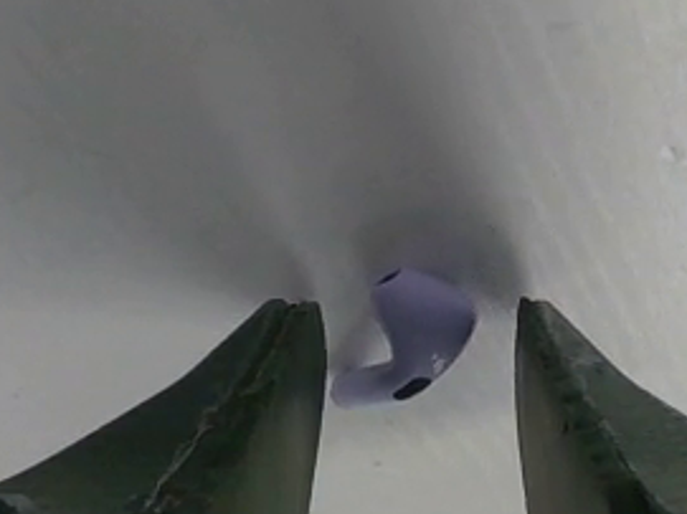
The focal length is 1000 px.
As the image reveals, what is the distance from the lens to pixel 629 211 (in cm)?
14.0

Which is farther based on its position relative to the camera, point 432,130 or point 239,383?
point 432,130

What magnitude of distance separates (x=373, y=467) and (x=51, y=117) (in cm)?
8.6

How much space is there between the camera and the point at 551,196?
13.9 cm

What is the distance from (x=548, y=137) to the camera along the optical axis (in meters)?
0.133

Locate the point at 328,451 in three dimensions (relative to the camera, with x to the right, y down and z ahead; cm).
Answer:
(-0.2, 3.4, 18.0)

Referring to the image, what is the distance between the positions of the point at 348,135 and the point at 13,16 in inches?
1.78

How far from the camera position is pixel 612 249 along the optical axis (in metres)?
0.145

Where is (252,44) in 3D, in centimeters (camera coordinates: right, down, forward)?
(-1.1, -2.7, 12.6)

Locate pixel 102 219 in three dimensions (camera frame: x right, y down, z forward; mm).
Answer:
(-35, -6, 147)

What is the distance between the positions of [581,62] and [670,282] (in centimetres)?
4.2

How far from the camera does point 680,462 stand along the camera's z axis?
0.084 meters

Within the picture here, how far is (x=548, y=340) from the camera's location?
0.392 ft

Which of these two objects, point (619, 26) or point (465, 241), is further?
point (465, 241)

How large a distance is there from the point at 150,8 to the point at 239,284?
4.7 centimetres

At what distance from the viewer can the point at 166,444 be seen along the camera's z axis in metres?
0.091

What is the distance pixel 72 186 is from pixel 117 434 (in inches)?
2.33

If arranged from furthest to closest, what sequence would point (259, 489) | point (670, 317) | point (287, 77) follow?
point (670, 317) → point (287, 77) → point (259, 489)

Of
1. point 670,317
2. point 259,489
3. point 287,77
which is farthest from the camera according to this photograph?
point 670,317

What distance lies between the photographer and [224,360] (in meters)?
0.115

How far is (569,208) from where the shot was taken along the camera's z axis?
5.53 inches

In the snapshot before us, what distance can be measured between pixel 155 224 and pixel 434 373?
4.6cm
